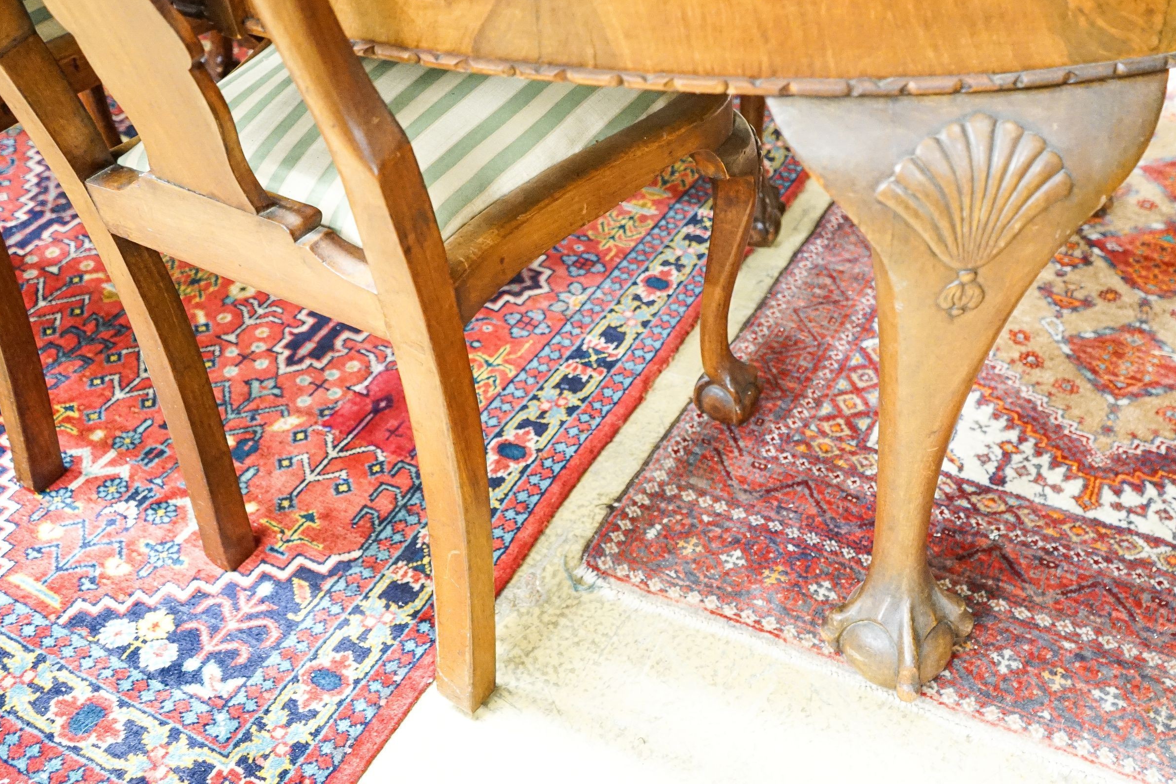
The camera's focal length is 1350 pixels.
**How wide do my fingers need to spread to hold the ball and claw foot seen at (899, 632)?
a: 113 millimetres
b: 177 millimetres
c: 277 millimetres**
a

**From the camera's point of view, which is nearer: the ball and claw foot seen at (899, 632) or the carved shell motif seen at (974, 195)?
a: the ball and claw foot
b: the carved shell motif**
b

